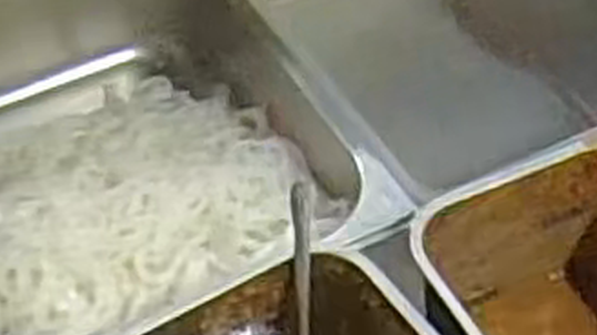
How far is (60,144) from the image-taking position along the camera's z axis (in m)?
0.763

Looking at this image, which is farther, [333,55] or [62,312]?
[333,55]

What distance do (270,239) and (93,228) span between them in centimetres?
10.7

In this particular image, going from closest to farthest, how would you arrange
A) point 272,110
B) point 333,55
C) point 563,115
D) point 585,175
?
1. point 585,175
2. point 272,110
3. point 563,115
4. point 333,55

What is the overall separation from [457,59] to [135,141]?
28.5 centimetres

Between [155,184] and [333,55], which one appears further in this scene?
[333,55]

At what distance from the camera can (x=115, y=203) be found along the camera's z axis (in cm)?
69.2

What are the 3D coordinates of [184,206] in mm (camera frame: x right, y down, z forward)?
(-69, 24, 695)

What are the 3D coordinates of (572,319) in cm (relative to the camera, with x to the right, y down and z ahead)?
(16.6, 9.2, 72.2)

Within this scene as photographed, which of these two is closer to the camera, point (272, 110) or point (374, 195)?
point (374, 195)

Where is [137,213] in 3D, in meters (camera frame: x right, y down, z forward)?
(-0.097, 0.028, 0.689)

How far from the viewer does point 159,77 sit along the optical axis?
0.857 m

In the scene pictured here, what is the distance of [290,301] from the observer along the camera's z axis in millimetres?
632

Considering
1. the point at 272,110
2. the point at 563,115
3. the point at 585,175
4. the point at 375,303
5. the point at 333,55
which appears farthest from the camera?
the point at 333,55

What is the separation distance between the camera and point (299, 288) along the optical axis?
24.49 inches

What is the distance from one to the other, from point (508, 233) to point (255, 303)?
0.509 feet

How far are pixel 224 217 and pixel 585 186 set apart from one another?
0.212m

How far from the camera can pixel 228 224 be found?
2.274ft

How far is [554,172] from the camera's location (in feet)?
2.215

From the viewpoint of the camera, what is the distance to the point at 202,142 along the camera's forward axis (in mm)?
752

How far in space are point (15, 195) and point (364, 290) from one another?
225mm

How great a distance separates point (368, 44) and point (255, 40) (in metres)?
0.195

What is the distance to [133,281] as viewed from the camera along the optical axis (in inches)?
26.38
